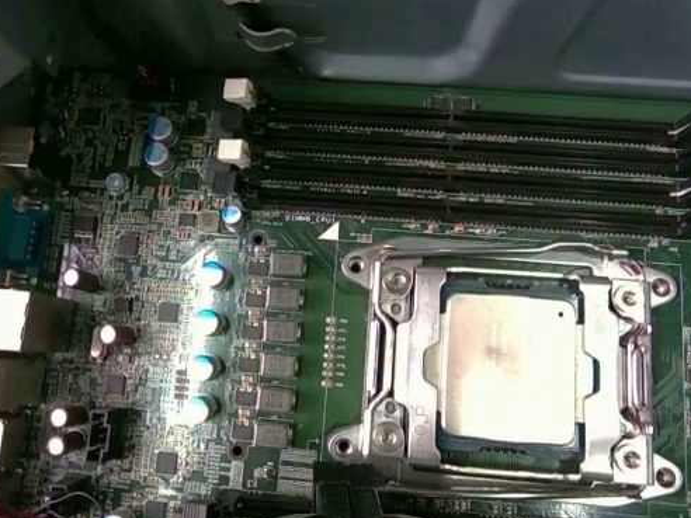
Estimate the camera's range to the cpu cover at x=504, y=278. 176mm.
Tell me the distance between the camera and the spot at pixel x=364, y=376. Around 172mm.
How far away does the spot at pixel x=657, y=38 sit from the point where this was shot? Somewhere near 160mm.
How far is the cpu cover at x=504, y=278 to the spot at pixel x=458, y=138? About 48mm, straight-line.
Between the spot at pixel x=364, y=376 and the spot at pixel x=287, y=208, how far is it? That's roughly 59mm.
Are the camera and the spot at pixel x=356, y=230 less than 300mm apart? (Y/N) Y
i need the depth for the spot at pixel x=458, y=138 Its depth is about 184mm.
